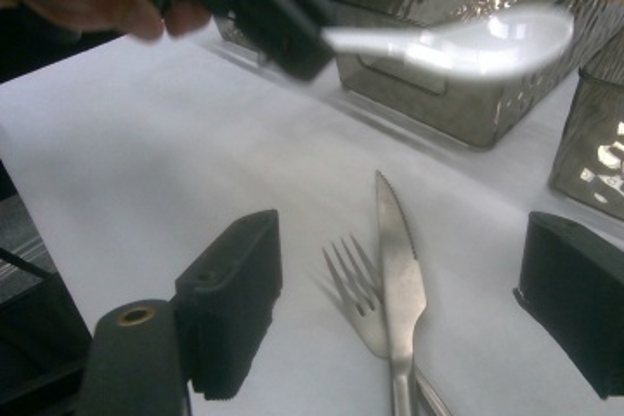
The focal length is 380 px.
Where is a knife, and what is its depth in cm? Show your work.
Pixel: (404, 295)
Edges: (383, 294), (423, 291)
Apparent size = √((423 − 383)² + (294 − 291)²) = 40 px
Real size ≈ 1.9 cm
Depth = focal length × real size / apparent size = 380 × 1.9 / 40 = 18.1 cm
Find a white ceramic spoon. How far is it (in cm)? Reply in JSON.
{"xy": [498, 47], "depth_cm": 15.3}
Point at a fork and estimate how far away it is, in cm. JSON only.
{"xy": [361, 293], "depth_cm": 19.8}
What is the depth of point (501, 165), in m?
0.248
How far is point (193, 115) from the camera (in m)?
0.331
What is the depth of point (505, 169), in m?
0.245
